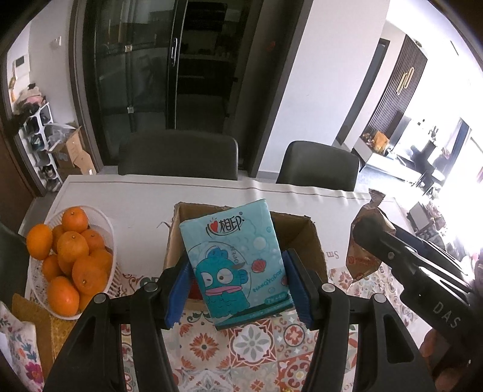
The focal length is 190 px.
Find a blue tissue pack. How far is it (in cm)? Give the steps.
Location: (235, 259)
Edges: (194, 278), (281, 252)
Apparent span = √((281 - 194)² + (278 - 252)²) = 91 px
Actual span ≈ 5.1 cm
Distance = focal length × actual span / apparent span = 190 × 5.1 / 91 = 10.6 cm
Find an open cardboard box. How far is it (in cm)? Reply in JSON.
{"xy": [305, 238], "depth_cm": 32.2}
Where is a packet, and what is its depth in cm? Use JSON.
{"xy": [362, 259], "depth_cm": 11.4}
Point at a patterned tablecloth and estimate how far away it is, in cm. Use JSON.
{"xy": [254, 341], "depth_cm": 29.0}
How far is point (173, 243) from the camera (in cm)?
25.5
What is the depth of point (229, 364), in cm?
25.2
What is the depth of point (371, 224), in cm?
10.5
